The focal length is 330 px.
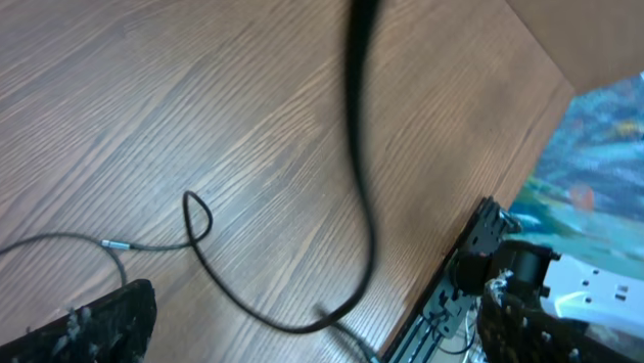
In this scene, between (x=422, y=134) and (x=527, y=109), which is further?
(x=527, y=109)

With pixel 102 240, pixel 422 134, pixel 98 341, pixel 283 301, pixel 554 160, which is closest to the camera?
pixel 98 341

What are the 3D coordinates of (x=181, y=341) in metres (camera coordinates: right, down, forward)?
(-0.171, 0.194, 0.400)

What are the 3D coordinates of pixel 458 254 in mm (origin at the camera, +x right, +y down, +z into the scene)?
(221, 118, 537)

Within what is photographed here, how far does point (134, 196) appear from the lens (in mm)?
407

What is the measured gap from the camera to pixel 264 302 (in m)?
0.442

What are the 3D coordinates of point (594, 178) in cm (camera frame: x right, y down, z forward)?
(75.6, -0.8, 91.4)

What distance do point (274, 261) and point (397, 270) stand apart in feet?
0.646

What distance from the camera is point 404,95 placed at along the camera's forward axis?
1.911ft

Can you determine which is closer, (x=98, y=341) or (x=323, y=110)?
(x=98, y=341)

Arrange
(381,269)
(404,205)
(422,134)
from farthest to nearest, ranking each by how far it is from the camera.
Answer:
(422,134), (404,205), (381,269)

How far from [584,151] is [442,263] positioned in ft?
2.081

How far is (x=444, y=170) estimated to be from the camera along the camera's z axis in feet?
1.924

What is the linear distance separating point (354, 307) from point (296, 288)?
0.093m

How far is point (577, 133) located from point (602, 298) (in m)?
0.678

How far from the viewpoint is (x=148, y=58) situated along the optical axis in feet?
1.442

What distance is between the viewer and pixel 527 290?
390mm

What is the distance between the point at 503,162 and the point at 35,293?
0.741m

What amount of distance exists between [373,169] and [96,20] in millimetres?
433

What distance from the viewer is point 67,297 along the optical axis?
14.46 inches

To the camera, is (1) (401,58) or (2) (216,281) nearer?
(2) (216,281)

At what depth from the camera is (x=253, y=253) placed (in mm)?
447

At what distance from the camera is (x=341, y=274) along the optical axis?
1.599ft
